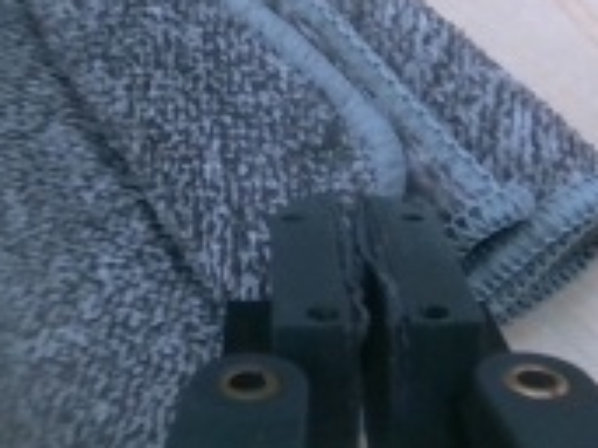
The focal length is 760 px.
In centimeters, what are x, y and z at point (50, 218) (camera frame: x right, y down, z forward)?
(-3.9, -0.1, 11.8)

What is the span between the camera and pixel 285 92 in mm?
112

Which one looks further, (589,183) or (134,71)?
(134,71)

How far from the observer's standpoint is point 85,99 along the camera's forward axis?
13.5cm

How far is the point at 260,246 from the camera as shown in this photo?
0.100 meters

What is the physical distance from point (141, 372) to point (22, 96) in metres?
0.070

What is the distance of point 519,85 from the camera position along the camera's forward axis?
0.356 ft

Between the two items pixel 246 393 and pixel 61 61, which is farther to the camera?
pixel 61 61

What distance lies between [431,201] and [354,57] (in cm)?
2.8

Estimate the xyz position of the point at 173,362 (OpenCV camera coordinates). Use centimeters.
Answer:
(-1.6, 1.8, 9.9)

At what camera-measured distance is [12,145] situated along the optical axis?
13.2 cm

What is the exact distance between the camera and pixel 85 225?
0.116 metres

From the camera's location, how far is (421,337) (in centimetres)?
7.5

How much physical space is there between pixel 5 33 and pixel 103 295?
0.081 m

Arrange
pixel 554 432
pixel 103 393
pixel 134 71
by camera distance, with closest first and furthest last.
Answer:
pixel 554 432 → pixel 103 393 → pixel 134 71

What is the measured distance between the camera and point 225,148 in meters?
0.110

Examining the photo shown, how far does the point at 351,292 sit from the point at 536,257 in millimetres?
27

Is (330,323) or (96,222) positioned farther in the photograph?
(96,222)

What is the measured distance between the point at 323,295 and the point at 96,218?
52mm

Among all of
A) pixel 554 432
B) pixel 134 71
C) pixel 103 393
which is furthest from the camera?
pixel 134 71

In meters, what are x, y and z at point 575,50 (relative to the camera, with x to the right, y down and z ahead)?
(0.055, -0.035, 0.153)

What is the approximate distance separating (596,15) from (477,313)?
0.106 meters

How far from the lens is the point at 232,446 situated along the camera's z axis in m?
0.062
